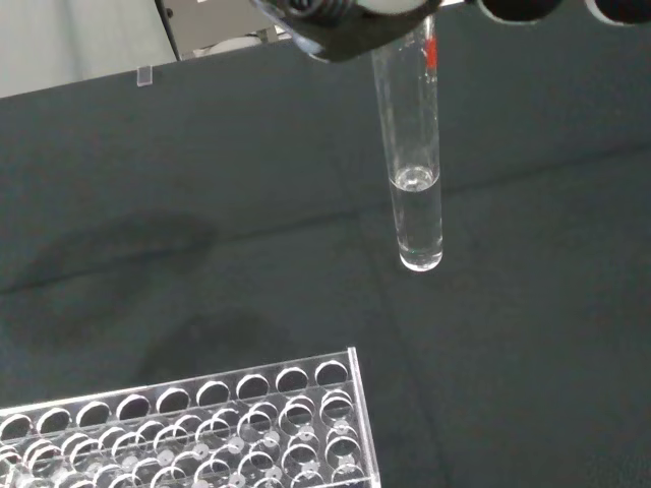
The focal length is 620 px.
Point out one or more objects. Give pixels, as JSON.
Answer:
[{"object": "test tube", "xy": [410, 154]}]

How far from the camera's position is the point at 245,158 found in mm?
648

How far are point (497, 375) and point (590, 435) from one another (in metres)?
0.069

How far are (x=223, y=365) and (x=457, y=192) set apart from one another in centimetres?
26.8

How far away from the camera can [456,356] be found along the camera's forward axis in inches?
18.12

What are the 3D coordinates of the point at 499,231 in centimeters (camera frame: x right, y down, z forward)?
(14.9, -1.2, 54.2)

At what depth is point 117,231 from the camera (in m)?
0.589

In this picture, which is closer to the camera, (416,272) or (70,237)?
(416,272)

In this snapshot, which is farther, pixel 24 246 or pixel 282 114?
pixel 282 114

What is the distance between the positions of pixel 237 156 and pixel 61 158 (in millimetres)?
195

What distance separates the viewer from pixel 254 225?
22.73 inches

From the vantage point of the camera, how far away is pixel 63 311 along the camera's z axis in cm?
52.7

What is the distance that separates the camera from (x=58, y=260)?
1.868 ft

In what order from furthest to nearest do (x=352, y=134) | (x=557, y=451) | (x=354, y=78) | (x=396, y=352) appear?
(x=354, y=78)
(x=352, y=134)
(x=396, y=352)
(x=557, y=451)

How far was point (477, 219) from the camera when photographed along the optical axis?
555 millimetres

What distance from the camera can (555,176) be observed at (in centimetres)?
58.3

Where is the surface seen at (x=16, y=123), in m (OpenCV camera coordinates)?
(-0.364, -0.142, 0.734)

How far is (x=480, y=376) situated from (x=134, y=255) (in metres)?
0.319
